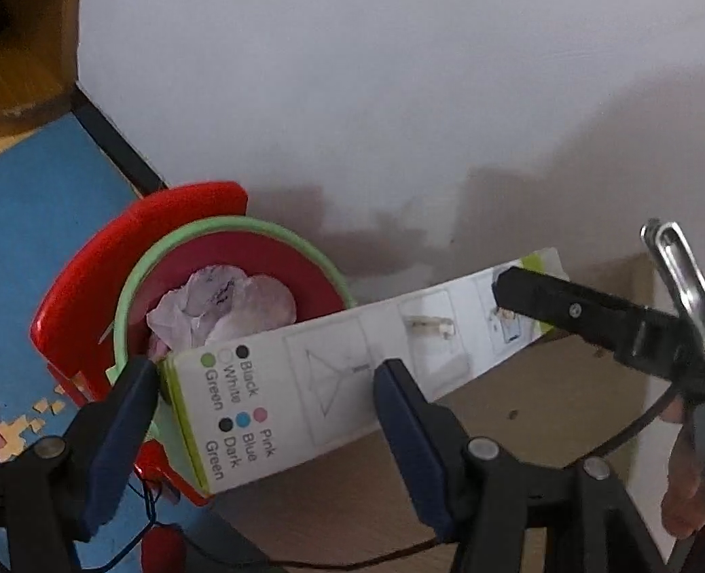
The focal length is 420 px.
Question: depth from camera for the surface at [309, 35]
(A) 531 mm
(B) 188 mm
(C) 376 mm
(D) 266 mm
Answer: C

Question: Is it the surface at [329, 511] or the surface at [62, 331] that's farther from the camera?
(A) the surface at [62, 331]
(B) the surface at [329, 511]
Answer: B

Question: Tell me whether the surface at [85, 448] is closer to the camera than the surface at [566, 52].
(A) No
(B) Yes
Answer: B

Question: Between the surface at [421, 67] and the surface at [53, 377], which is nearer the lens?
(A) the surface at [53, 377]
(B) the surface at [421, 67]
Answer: B

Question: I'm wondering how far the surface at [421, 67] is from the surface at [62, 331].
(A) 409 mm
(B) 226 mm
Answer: A

